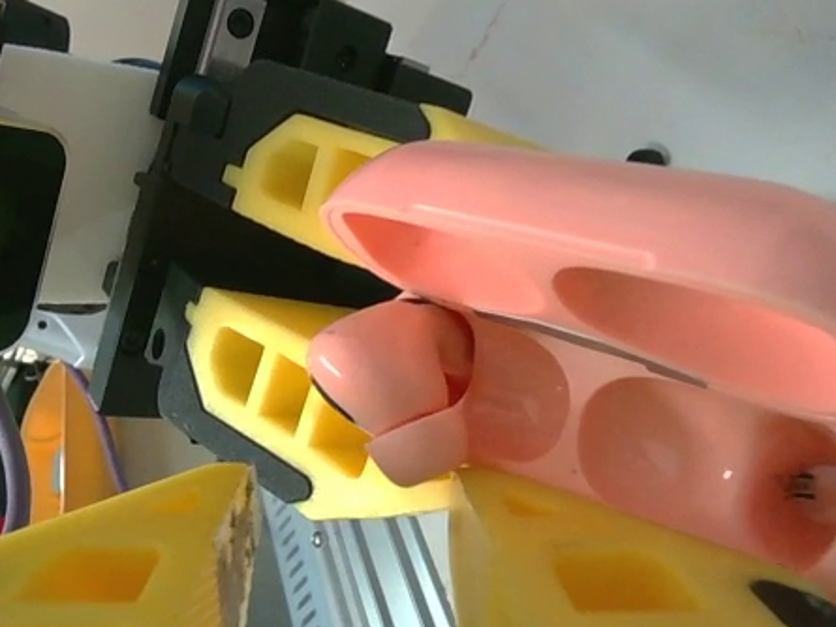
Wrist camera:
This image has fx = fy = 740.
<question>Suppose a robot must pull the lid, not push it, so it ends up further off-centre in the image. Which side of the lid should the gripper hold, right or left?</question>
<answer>Right</answer>
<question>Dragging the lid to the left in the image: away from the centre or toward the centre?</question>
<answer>Toward the centre</answer>
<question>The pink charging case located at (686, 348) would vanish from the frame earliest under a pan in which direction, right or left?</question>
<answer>Left</answer>
